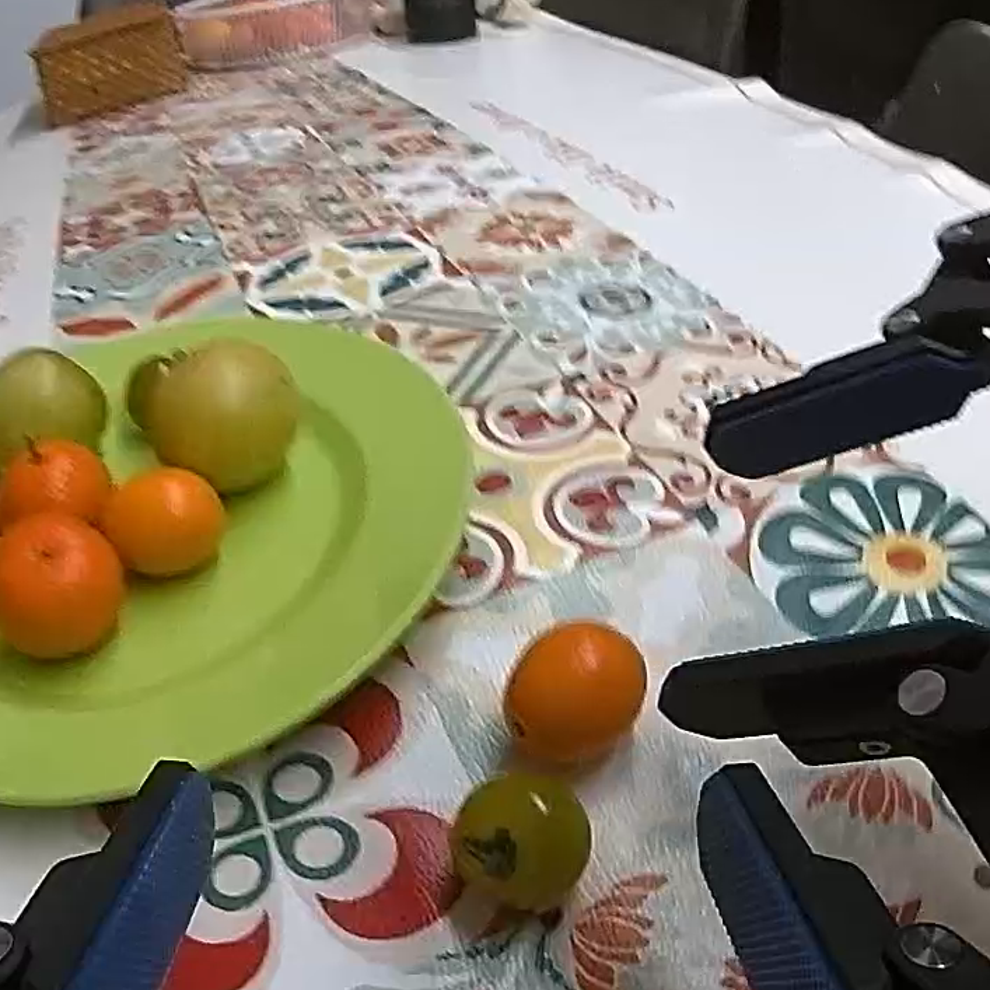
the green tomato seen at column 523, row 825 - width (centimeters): 3
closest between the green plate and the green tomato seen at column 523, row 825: green tomato
